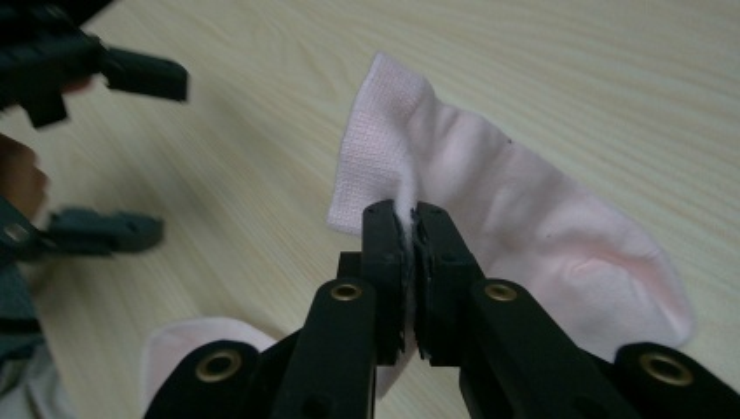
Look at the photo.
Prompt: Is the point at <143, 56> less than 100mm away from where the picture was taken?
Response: no

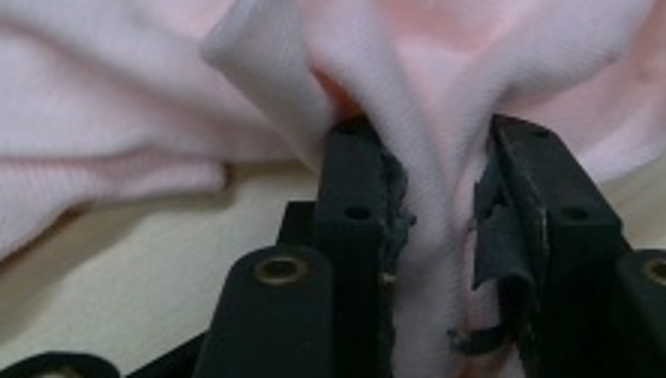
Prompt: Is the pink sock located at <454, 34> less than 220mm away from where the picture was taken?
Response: yes

